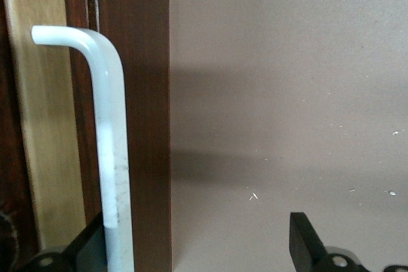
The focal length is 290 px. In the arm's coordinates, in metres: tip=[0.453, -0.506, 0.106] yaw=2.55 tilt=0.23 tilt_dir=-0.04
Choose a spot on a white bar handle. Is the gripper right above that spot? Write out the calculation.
White bar handle: at (112, 151)
Spot straight below the gripper: (235, 157)
Offset right in the image ≈ -0.026 m
Offset up in the image ≈ 0.056 m
Image right, in the arm's axes = (cos(yaw), sin(yaw)) = (cos(2.55), sin(2.55)) = (-0.830, 0.558)
Image up, in the arm's axes = (-sin(yaw), cos(yaw)) = (-0.558, -0.830)
Move = offset right · image right + offset up · image up = -0.026 · (-0.830, 0.558) + 0.056 · (-0.558, -0.830) = (-0.010, -0.061) m
Target = tip + move = (0.453, -0.506) + (-0.010, -0.061) = (0.443, -0.567) m
Length of the move = √((-0.010)² + (-0.061)²) = 0.062 m
Lined up (within 0.02 m)? 0.062 ≥ 0.02, so no
